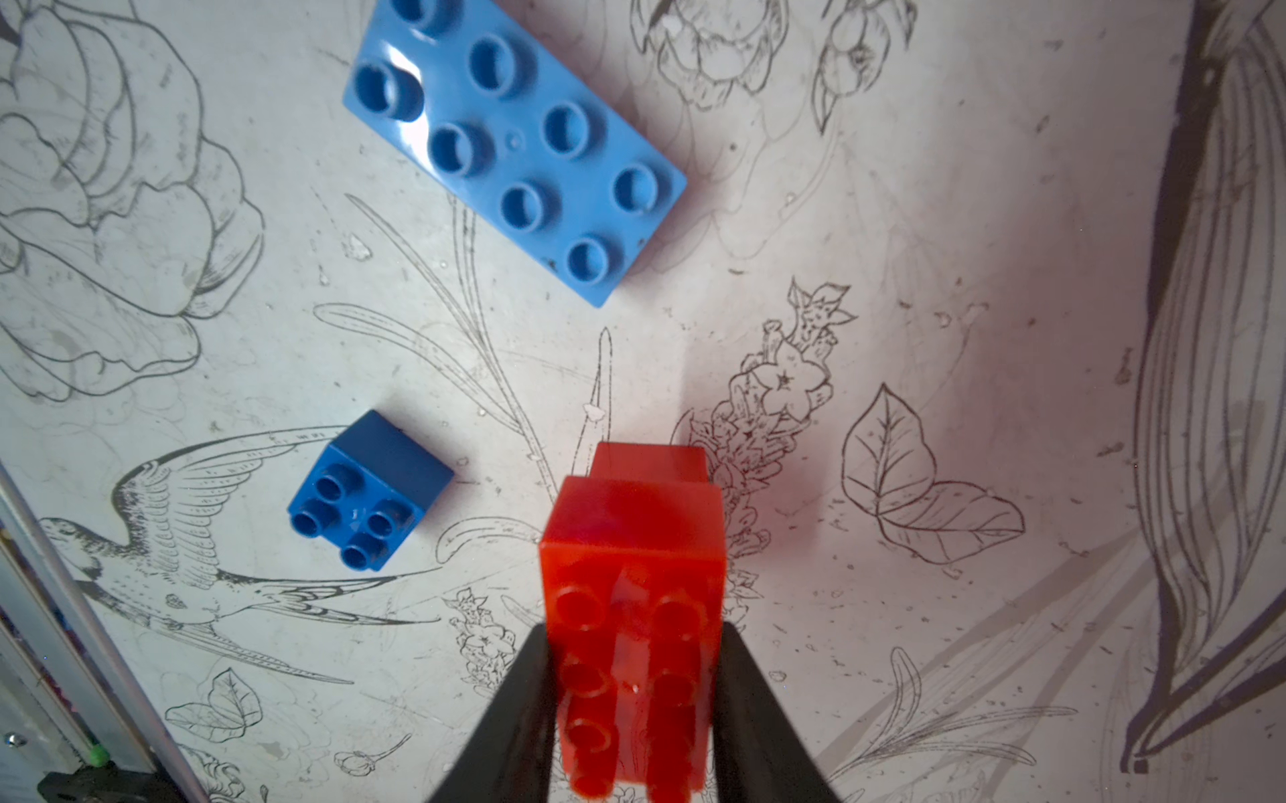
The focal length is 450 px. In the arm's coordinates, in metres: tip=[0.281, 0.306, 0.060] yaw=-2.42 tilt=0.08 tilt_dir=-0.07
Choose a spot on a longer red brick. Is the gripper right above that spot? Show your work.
Longer red brick: pixel (629, 612)
Where the gripper would land: (634, 651)
Offset right in the image: about -0.001 m
Offset up in the image: about 0.021 m
Image right, in the arm's axes = (cos(yaw), sin(yaw)) = (cos(-2.42), sin(-2.42)) = (-0.751, -0.661)
Image up, in the arm's axes = (-sin(yaw), cos(yaw)) = (0.661, -0.751)
Move = offset right * image right + offset up * image up = -0.001 * (-0.751, -0.661) + 0.021 * (0.661, -0.751) = (0.015, -0.015) m
New position = tip + move = (0.281, 0.306) + (0.015, -0.015) = (0.296, 0.291) m
Distance to move = sqrt(0.015^2 + (-0.015)^2) = 0.021 m
Lined up (within 0.02 m)? 0.021 >= 0.02, so no
